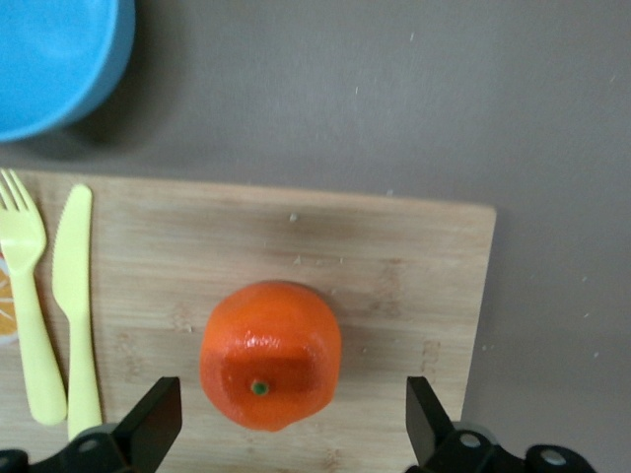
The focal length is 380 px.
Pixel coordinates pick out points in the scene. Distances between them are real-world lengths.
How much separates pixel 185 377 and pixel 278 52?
202 millimetres

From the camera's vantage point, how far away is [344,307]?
0.746ft

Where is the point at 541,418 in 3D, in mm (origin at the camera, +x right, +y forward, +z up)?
(152, 257, -121)

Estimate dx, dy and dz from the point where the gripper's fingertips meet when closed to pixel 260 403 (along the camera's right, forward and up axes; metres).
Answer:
(-0.017, 0.014, -0.014)

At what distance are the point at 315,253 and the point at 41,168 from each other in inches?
6.67

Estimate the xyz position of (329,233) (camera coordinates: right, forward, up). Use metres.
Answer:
(0.006, 0.219, 0.004)

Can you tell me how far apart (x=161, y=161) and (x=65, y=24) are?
0.082 metres

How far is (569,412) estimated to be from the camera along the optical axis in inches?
10.09

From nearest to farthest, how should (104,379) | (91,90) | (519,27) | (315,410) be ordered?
(91,90) → (315,410) → (519,27) → (104,379)

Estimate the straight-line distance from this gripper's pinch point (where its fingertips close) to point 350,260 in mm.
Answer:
82

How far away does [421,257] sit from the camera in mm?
221

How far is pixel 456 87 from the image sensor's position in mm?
215

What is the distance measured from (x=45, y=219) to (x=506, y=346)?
0.954 ft

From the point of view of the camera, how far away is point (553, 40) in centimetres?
21.0

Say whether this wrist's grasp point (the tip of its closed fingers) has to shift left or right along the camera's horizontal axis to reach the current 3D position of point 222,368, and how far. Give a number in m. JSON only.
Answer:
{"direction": "left", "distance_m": 0.034}

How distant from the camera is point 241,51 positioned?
0.211m

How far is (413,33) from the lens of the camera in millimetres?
209

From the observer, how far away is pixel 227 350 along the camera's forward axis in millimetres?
175

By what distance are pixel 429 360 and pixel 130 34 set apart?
239 millimetres

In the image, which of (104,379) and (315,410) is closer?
(315,410)

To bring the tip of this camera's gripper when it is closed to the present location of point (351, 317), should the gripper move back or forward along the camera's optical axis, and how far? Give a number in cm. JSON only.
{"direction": "forward", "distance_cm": 6.5}

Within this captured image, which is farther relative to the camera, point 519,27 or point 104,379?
point 104,379

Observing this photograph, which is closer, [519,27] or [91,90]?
[91,90]

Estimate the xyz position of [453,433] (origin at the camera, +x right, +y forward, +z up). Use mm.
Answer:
(39, 109, -56)

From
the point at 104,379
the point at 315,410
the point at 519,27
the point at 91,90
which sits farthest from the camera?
the point at 104,379

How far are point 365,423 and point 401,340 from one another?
61 millimetres

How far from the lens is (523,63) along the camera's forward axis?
0.696ft
